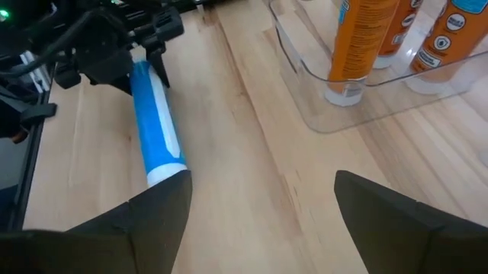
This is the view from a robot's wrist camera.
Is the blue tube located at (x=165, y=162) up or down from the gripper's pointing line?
down

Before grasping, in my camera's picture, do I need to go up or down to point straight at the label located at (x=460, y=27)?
up

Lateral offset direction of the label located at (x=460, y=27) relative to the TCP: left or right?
right

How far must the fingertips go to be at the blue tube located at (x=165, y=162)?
about 17.4 cm

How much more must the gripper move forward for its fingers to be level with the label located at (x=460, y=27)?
about 17.2 cm

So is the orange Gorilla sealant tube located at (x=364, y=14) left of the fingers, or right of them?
right

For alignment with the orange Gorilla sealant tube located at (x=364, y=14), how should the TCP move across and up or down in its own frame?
10.0 cm right and 8.3 cm up

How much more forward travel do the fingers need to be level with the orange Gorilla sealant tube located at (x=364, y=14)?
about 15.2 cm

